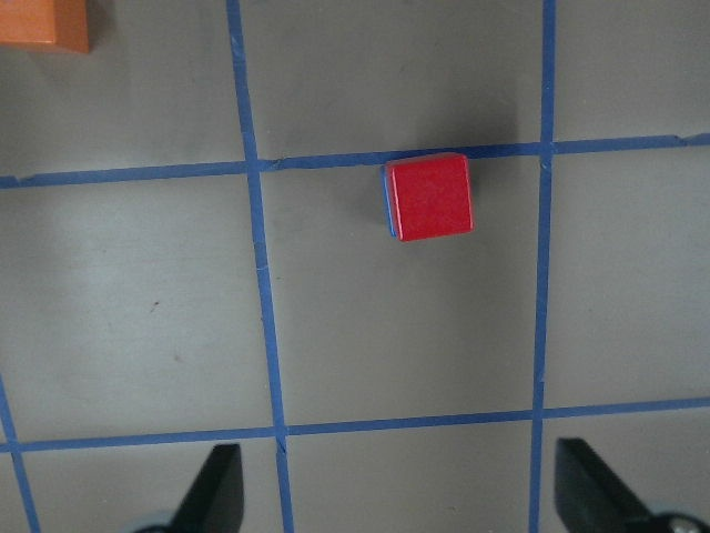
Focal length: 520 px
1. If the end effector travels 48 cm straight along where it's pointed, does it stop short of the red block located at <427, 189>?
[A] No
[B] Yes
[A] No
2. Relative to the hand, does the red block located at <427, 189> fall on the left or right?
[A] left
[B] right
[B] right
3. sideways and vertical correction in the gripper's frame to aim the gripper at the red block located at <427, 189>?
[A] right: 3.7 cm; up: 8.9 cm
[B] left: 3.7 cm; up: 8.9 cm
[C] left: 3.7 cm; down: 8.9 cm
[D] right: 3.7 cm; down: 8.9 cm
[A] right: 3.7 cm; up: 8.9 cm
